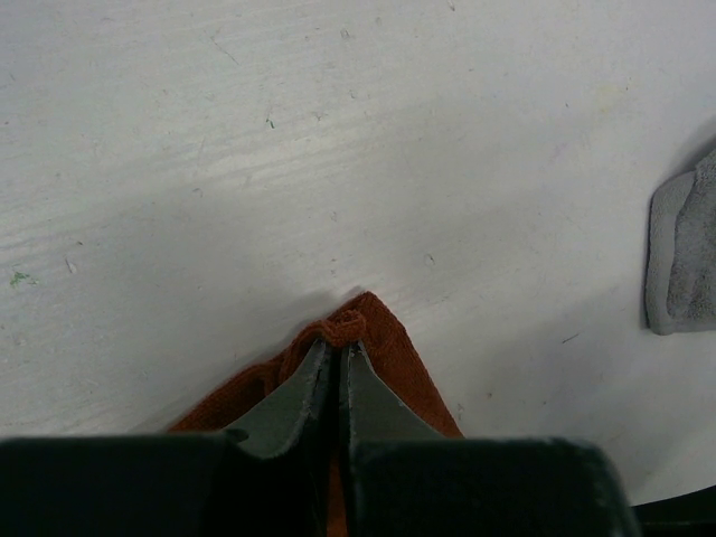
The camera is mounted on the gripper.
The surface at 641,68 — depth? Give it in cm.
19.5

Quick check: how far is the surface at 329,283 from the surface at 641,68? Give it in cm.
17.2

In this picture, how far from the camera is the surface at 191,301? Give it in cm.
14.0

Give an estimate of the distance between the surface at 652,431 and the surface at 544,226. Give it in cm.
13.3

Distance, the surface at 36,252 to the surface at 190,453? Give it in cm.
12.3

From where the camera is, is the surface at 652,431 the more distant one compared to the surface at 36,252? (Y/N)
Y

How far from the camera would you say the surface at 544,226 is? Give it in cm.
18.6

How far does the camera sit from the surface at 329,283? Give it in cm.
15.5

